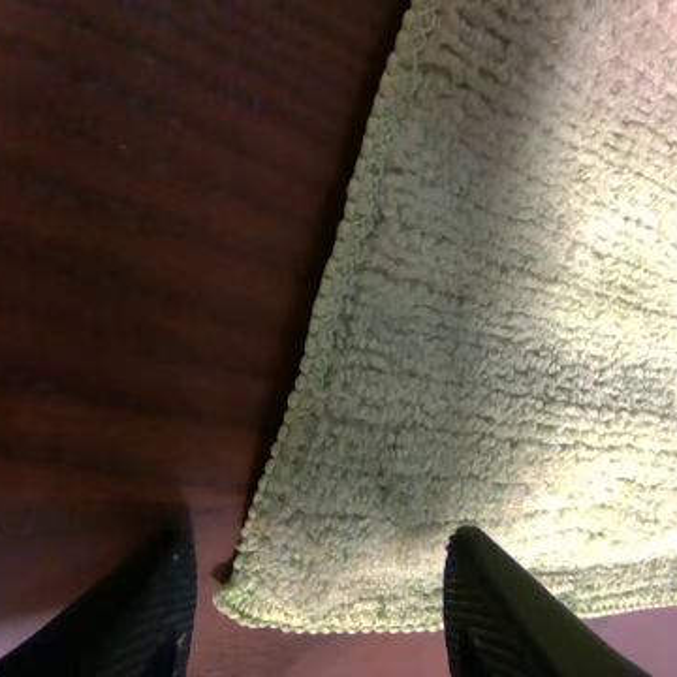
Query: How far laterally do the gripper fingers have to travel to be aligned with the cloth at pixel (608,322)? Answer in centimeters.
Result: I'd say 6.0cm to the right.
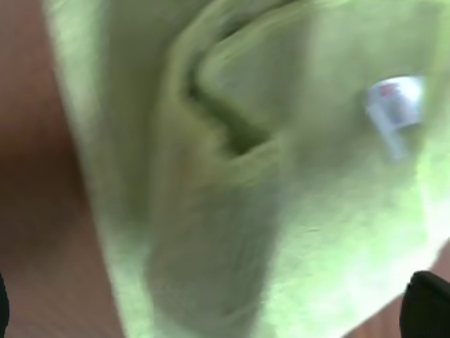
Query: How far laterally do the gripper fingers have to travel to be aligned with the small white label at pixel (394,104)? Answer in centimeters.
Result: I'd say 7.0cm to the right.
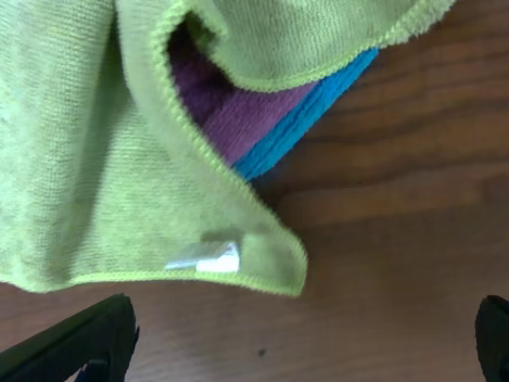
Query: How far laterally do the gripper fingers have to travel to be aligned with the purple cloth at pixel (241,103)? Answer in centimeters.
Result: I'd say 2.5cm to the left.
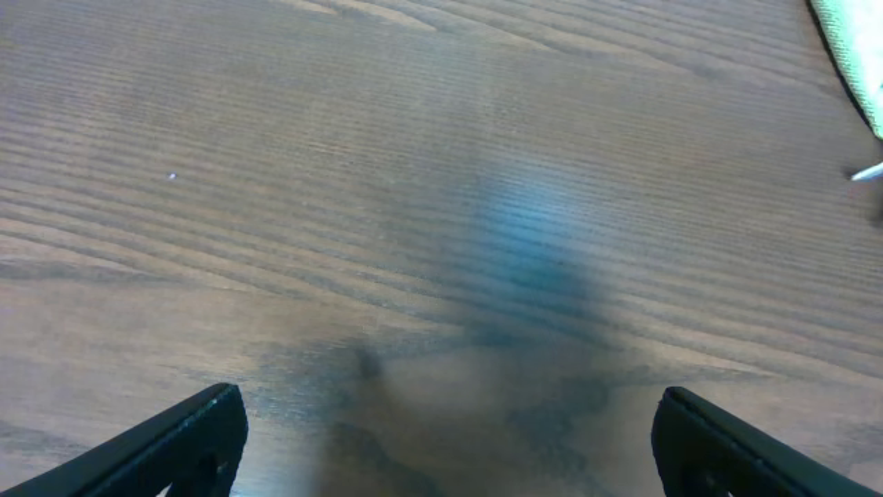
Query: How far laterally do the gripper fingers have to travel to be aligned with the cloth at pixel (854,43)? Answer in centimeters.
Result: I'd say 26.3cm to the right.
